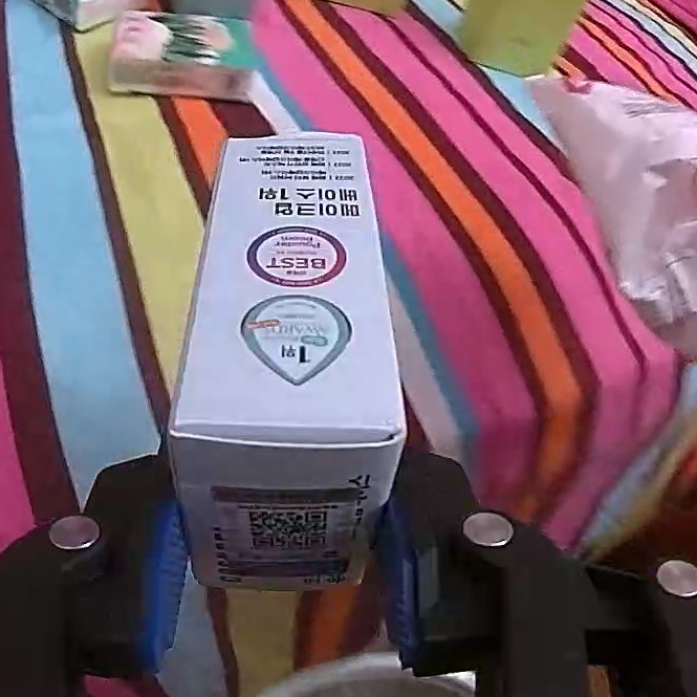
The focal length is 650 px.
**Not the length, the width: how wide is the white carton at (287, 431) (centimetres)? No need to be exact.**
3 centimetres

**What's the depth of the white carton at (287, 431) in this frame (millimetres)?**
77 millimetres

